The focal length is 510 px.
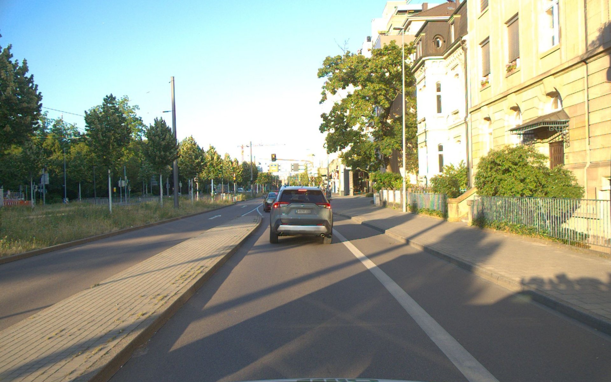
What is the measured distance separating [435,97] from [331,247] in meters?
22.3

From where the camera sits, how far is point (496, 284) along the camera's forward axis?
882 centimetres

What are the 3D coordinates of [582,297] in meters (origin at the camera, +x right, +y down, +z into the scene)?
(3.72, 1.43, 7.04)

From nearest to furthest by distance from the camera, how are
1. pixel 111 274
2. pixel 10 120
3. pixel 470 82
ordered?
pixel 111 274 < pixel 10 120 < pixel 470 82

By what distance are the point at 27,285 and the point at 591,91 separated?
56.6ft

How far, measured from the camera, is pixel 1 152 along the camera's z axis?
615 inches

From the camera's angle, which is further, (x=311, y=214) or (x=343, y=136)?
(x=343, y=136)

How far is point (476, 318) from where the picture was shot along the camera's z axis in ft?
21.0

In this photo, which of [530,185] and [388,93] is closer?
[530,185]

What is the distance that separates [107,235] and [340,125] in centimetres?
2809

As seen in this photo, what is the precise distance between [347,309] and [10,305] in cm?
501

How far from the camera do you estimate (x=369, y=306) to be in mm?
7072

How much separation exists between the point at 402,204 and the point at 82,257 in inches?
869

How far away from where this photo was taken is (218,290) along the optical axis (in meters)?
7.97

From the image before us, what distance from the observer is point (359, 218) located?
27.1 m

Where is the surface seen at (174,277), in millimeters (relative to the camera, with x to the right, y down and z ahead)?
(-2312, 1447, 8726)

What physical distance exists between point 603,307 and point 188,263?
290 inches

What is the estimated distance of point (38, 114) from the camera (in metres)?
16.4

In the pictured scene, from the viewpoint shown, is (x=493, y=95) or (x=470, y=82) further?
(x=470, y=82)

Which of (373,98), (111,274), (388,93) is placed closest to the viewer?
(111,274)

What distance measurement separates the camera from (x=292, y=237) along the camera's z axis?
1443 centimetres

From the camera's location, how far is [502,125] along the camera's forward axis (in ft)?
82.0

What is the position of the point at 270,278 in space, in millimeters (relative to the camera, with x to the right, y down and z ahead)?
(-711, 1527, 9108)
